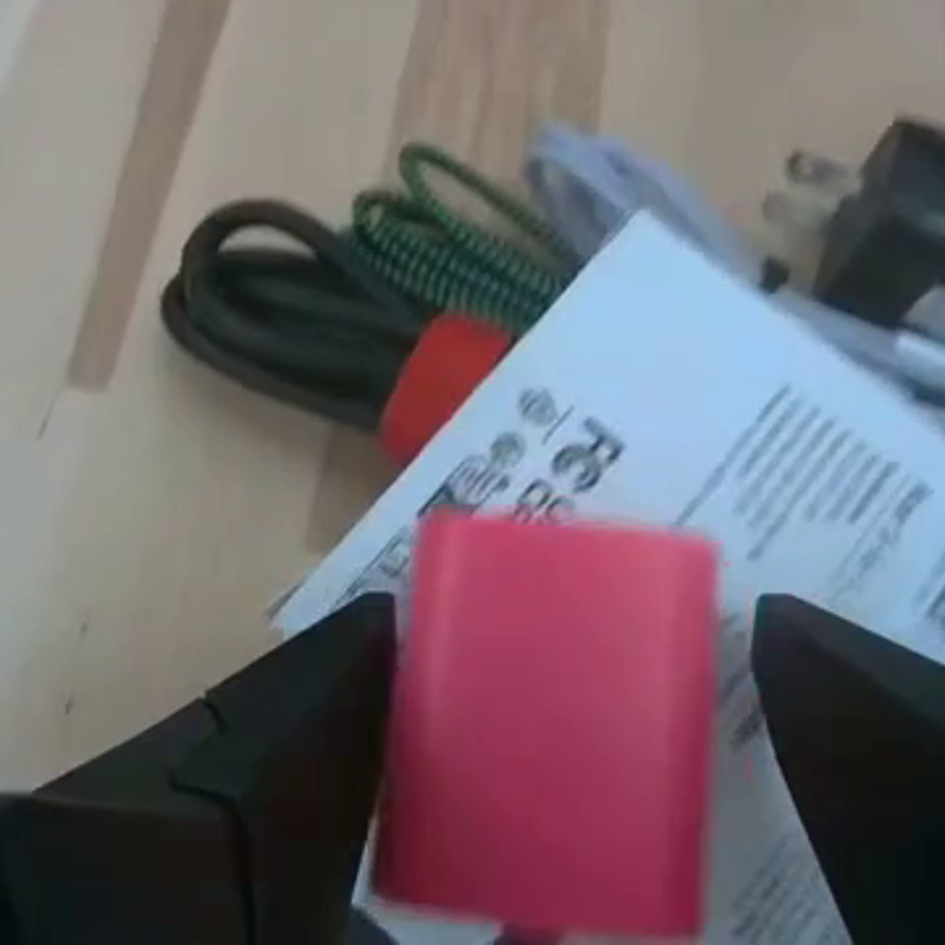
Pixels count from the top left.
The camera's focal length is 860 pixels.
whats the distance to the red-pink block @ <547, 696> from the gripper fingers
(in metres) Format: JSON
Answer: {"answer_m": 0.022}
